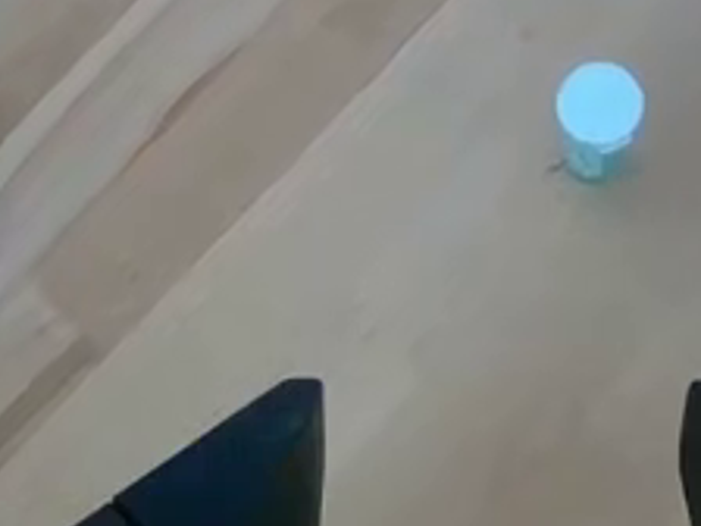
Which is at a greater distance from the camera, the white-capped bottle located at column 599, row 117 or the point at column 408, row 436?
A. the white-capped bottle located at column 599, row 117 B. the point at column 408, row 436
B. the point at column 408, row 436
Depth to the point at column 73, row 280, please.
A. 9.3 cm B. 19.3 cm C. 40.2 cm
C. 40.2 cm
Say the depth of the point at column 1, row 176.
A. 41.4 cm B. 21.6 cm
A. 41.4 cm
Range to the point at column 45, row 414?
A. 39.6 cm B. 84.4 cm
A. 39.6 cm
the camera and the point at column 76, row 361 more than 60 cm apart?
A. Yes B. No
B. No
Quick one: depth of the point at column 98, row 139?
A. 231.9 cm B. 129.9 cm C. 72.8 cm D. 40.8 cm
D. 40.8 cm
